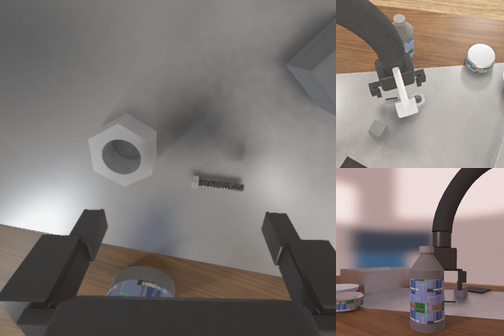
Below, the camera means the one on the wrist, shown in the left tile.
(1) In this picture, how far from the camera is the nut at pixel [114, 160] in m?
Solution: 0.155
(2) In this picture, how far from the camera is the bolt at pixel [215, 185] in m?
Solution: 0.161
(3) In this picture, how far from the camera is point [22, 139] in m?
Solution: 0.166
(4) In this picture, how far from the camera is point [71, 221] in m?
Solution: 0.204
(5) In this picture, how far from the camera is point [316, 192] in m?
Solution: 0.162
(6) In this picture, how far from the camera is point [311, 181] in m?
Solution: 0.158
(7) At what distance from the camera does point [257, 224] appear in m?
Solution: 0.184
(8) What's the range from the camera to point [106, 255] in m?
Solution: 0.224
